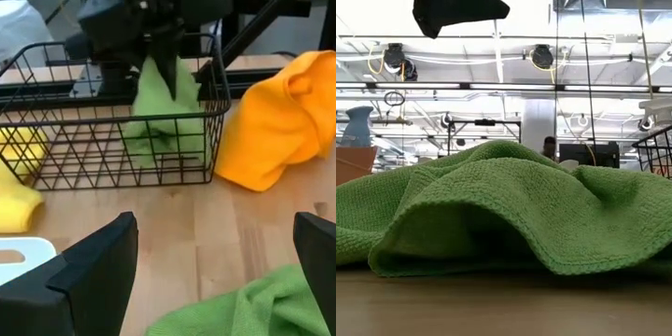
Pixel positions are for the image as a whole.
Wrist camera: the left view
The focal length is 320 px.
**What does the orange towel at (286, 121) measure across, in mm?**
128 millimetres

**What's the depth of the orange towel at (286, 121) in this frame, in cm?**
36.3 centimetres

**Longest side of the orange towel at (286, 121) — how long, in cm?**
19.0 centimetres

